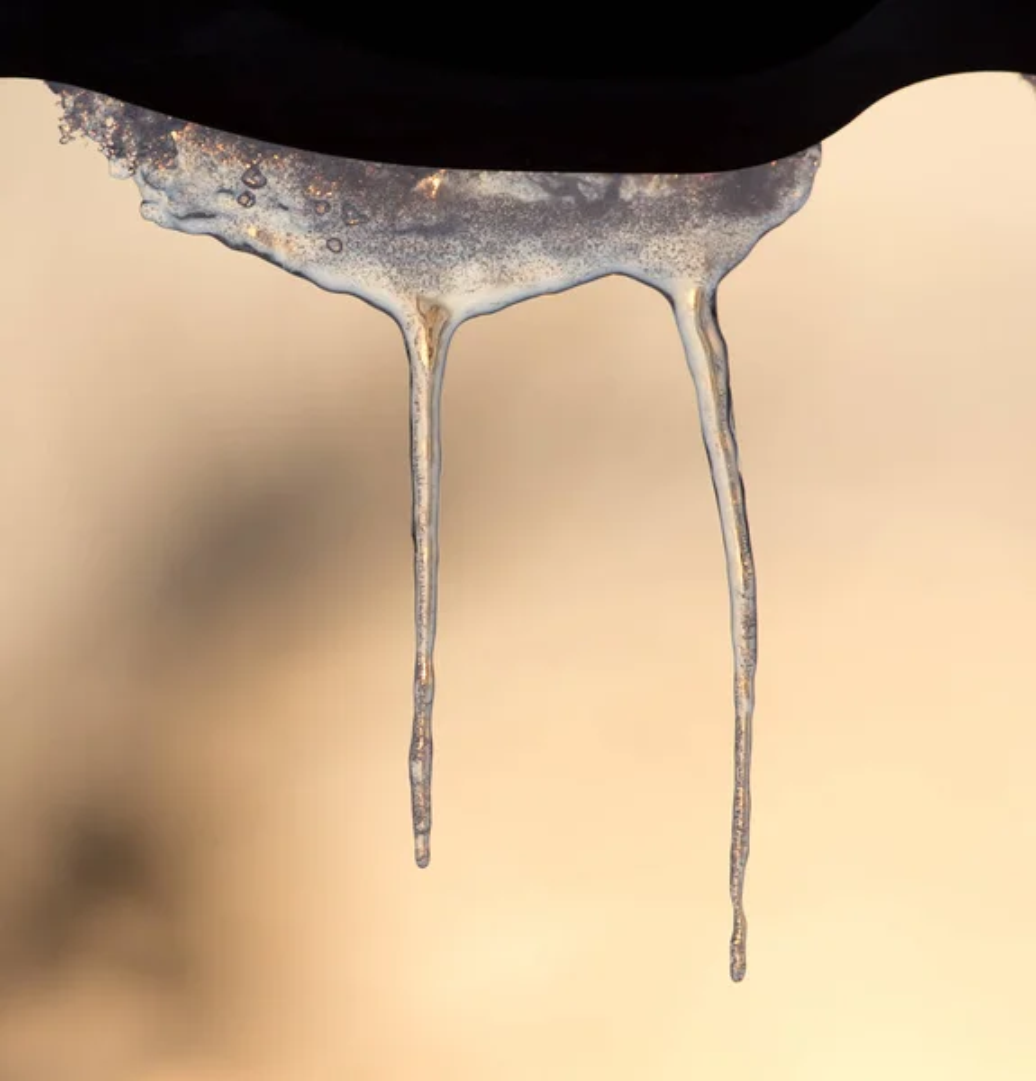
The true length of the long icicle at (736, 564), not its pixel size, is 14.3 cm.
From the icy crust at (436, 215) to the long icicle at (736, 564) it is 9.7 cm.
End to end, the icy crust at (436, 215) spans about 15.0 cm.
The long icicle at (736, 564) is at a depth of 49.0 cm.
